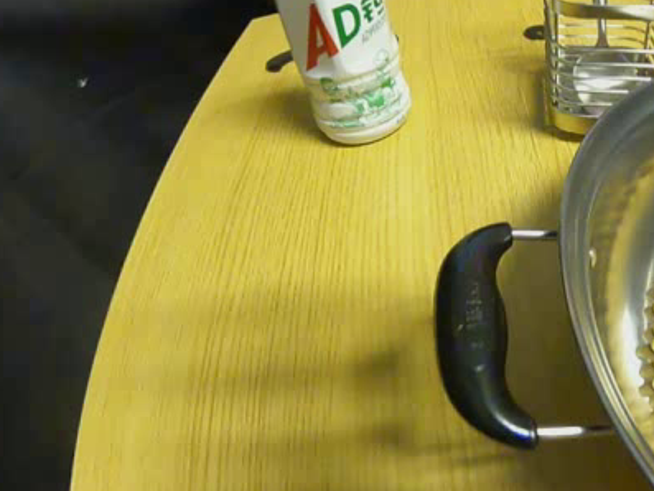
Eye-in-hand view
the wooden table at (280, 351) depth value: 24.0 cm
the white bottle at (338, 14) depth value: 25.6 cm
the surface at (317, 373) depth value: 22.7 cm
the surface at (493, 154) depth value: 29.7 cm
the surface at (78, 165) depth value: 63.2 cm
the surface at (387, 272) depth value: 25.6 cm
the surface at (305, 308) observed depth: 25.3 cm
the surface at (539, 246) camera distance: 24.3 cm
